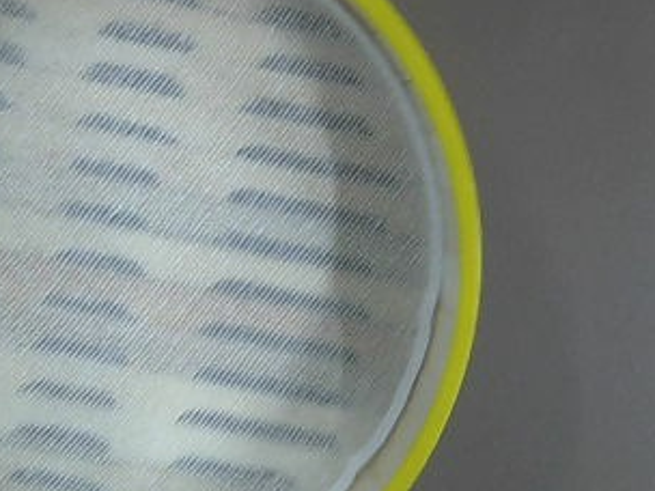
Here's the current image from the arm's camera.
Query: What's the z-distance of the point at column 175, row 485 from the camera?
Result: 314mm
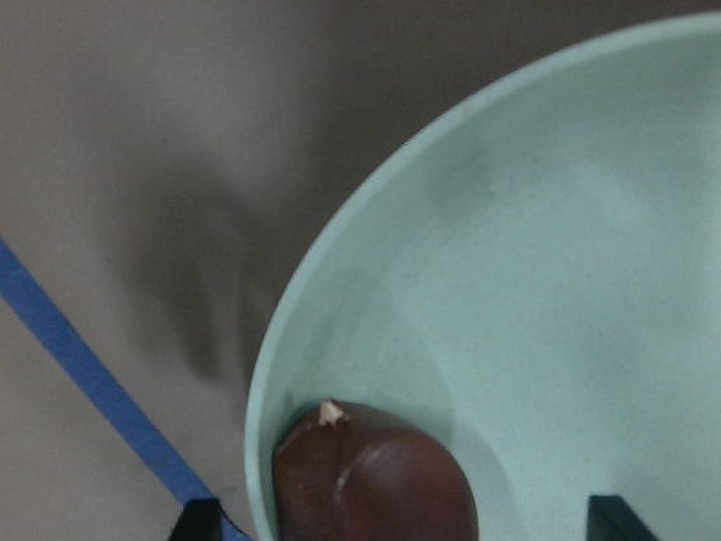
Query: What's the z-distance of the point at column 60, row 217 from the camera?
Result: 154mm
